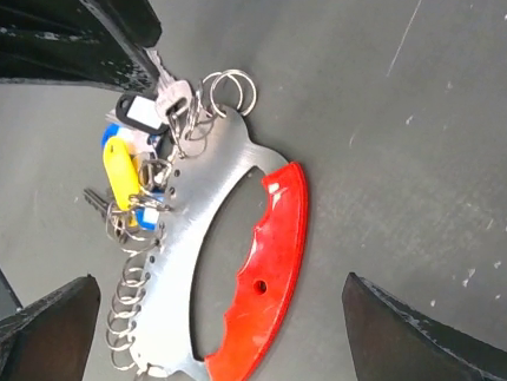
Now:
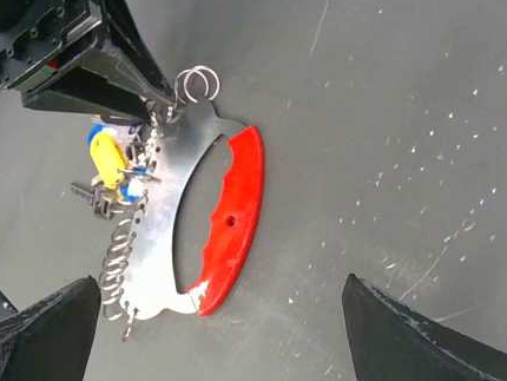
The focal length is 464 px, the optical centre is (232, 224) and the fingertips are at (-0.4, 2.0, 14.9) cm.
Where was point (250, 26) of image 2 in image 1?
[306, 16]
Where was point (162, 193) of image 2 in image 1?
[181, 230]
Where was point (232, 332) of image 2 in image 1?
out of view
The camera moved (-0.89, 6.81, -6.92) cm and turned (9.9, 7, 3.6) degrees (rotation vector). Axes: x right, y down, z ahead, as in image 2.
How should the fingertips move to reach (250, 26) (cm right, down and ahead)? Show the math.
Same point in image 1: (306, 16)
Lens distortion: small
With the camera's turn undone = (306, 16) rotated by (-9.9, -7, -3.6) degrees = (236, 106)
Shift in y = 106 - 26 = 80 px
Pixels from centre = 106 - 224 = -118 px
Depth = (focal length * move down - pixels from centre * move ahead) / shift = (464 * 6.81 - (-118) * (-6.92)) / 80 = (3159.84 - 816.56) / 80 = 2343.28 / 80 = 29.3 cm
Right of the camera = (x - centre x) * depth / focal length = (250 - 232) * 29.3 / 464 = 1.1 cm
Down from the camera = (y - centre y) * depth / focal length = (26 - 224) * 29.3 / 464 = -12.5 cm
From the fingertips = (right, down, depth) - fingertips = (1.1, -12.5, 29.3) - (-0.4, 2.0, 14.9) = (1.5, -14.5, 14.4) cm
Between the fingers? no
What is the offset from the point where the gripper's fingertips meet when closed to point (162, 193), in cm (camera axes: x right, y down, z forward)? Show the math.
Same point in image 1: (181, 230)
Lens distortion: small
With the camera's turn undone = (181, 230) rotated by (-9.9, -7, -3.6) degrees = (124, 317)
Shift in y = 317 - 193 = 124 px
Pixels from centre = 317 - 224 = 93 px
Depth = (focal length * move down - pixels from centre * move ahead) / shift = (464 * 6.81 - 93 * (-6.92)) / 124 = (3159.84 - (-643.56)) / 124 = 3803.4 / 124 = 30.7 cm
Right of the camera = (x - centre x) * depth / focal length = (162 - 232) * 30.7 / 464 = -4.6 cm
Down from the camera = (y - centre y) * depth / focal length = (193 - 224) * 30.7 / 464 = -2.1 cm
From the fingertips = (right, down, depth) - fingertips = (-4.6, -2.1, 30.7) - (-0.4, 2.0, 14.9) = (-4.2, -4.1, 15.8) cm
Between the fingers? no
